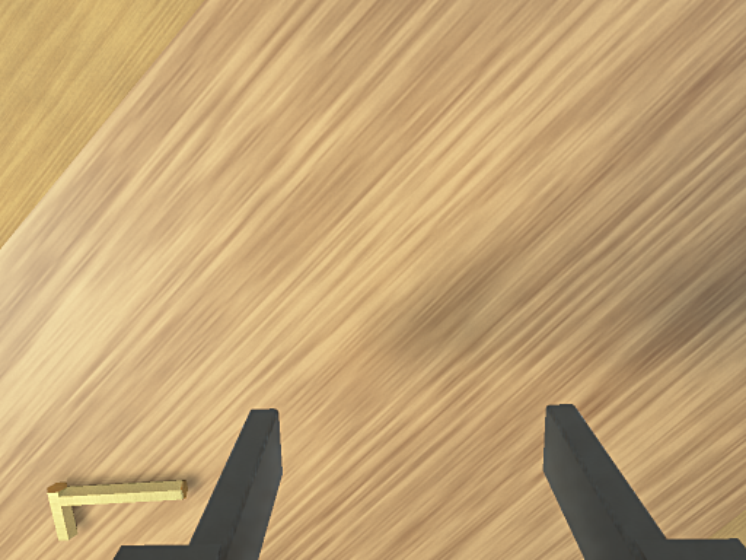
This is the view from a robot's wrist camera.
Query: What's the remaining forward stroke to the hex key?
Result: About 3.9 centimetres.
Query: Gripper pointing at the spot at pixel [637, 484] with under 5 centimetres of offset from its axis?
Result: No.
Query: How much approach distance remains between the fingertips and the spot at pixel [729, 168]?
Result: About 4.2 centimetres.
Query: Checking alignment with the hex key: does the arm go left or right?
Result: Left.
